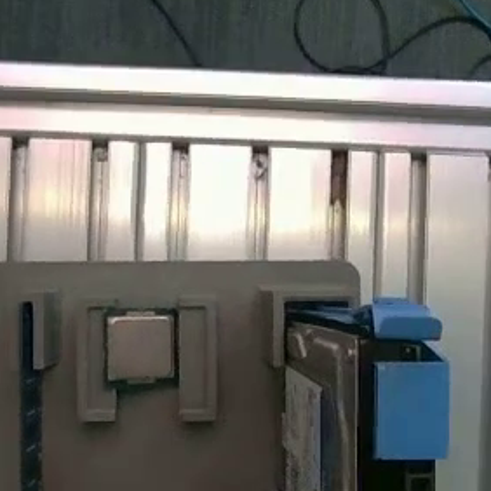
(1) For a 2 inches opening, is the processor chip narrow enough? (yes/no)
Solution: yes
